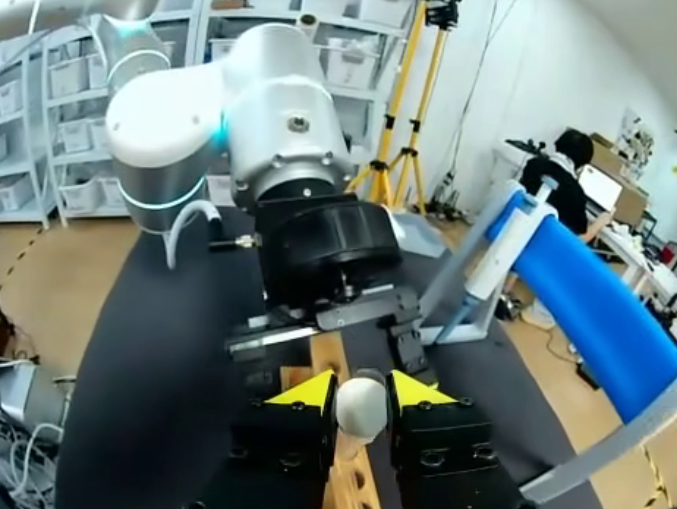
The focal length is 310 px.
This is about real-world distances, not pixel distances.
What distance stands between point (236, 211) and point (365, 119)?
1.803 m

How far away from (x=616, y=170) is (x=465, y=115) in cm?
229.9

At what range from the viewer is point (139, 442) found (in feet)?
0.833

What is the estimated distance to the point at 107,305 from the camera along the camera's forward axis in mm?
399

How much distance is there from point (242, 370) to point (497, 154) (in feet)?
7.843

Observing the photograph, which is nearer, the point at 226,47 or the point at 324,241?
the point at 324,241

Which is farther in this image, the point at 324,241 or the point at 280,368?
the point at 280,368

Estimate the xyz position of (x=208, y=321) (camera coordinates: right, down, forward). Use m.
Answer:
(-0.194, 0.098, 0.425)

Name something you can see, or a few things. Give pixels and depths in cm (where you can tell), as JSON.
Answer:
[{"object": "small white stopper", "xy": [361, 404]}, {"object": "rack", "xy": [350, 506], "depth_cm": 18.5}]

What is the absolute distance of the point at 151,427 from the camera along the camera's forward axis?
0.274 metres

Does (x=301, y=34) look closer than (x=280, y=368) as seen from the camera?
Yes

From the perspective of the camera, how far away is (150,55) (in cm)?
29.3

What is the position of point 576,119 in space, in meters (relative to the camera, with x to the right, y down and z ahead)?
(2.502, -1.482, 2.343)

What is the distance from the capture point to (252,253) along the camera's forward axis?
574 millimetres

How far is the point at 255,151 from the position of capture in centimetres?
19.9

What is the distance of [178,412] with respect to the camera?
0.301 m

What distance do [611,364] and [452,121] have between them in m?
2.538

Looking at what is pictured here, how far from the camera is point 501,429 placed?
0.329 meters
